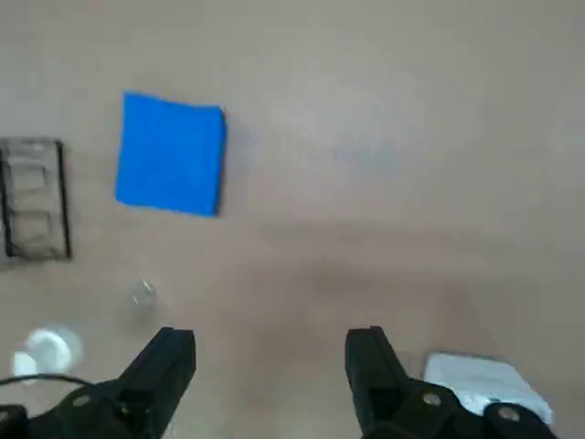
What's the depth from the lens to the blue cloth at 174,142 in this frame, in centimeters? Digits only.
59.3

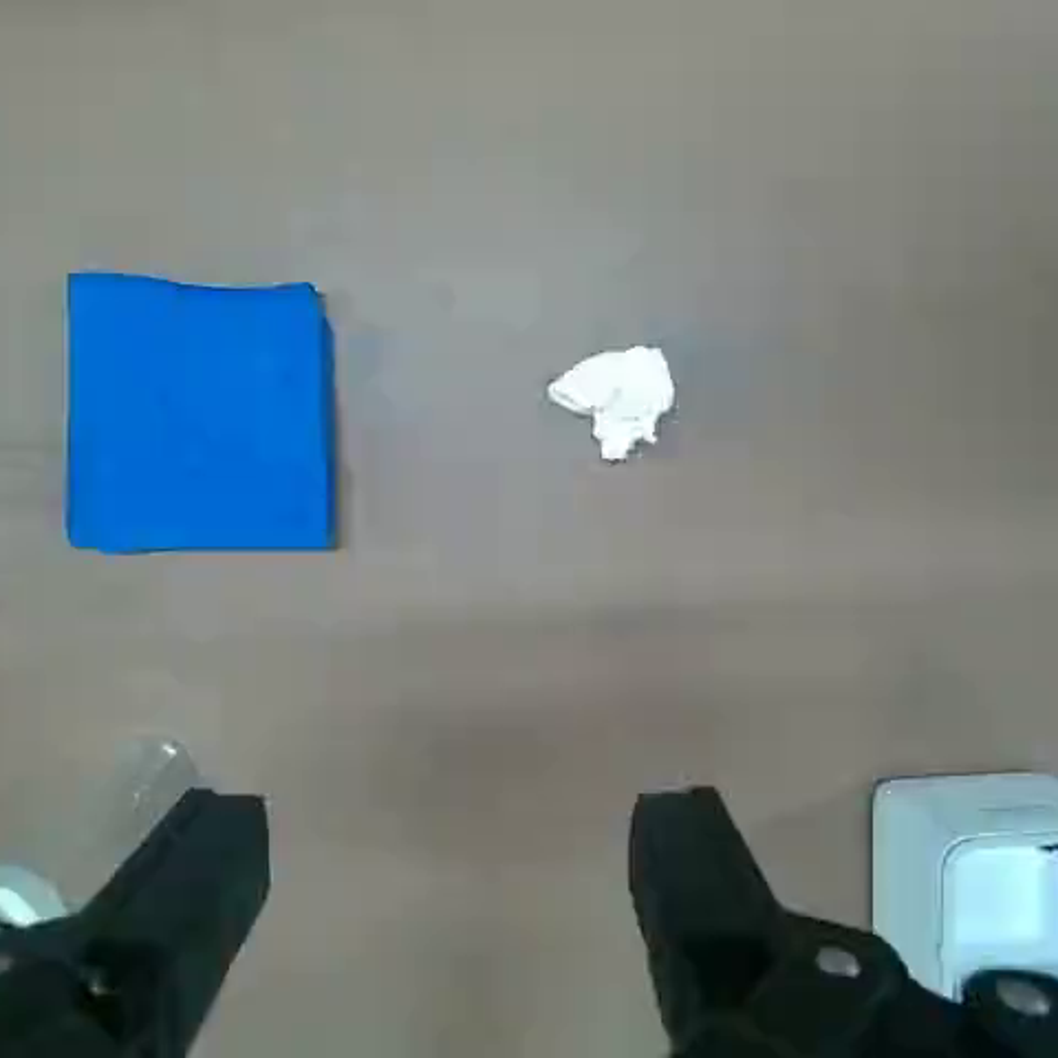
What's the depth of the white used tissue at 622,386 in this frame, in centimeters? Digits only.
61.2

